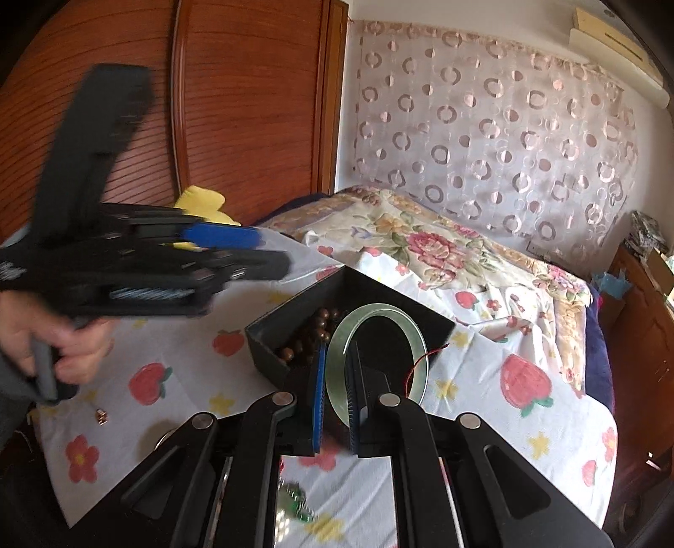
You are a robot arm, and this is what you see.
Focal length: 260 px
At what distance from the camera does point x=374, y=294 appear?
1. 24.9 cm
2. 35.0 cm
1.
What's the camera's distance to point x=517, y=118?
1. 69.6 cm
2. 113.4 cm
2.
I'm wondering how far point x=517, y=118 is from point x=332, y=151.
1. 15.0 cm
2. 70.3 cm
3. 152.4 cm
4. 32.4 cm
3.
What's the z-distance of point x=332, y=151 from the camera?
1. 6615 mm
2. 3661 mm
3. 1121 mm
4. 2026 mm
4.
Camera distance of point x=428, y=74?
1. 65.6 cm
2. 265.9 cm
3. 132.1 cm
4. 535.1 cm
3.
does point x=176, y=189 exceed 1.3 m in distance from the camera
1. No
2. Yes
1.
